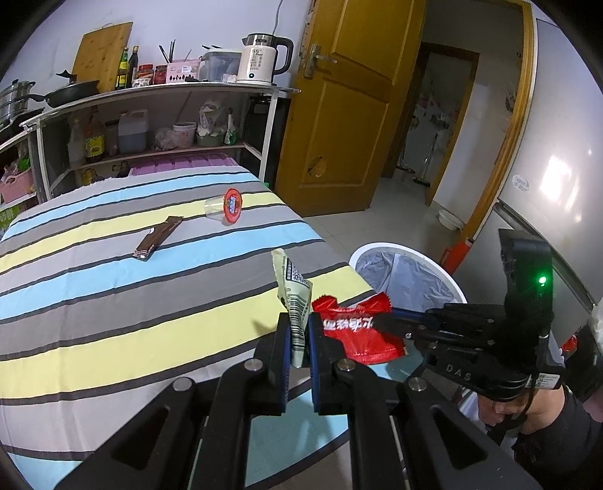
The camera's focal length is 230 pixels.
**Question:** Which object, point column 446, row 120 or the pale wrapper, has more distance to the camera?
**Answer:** point column 446, row 120

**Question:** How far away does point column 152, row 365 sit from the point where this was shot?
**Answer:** roughly 13.9 cm

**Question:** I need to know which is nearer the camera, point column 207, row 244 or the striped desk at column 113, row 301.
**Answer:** the striped desk at column 113, row 301

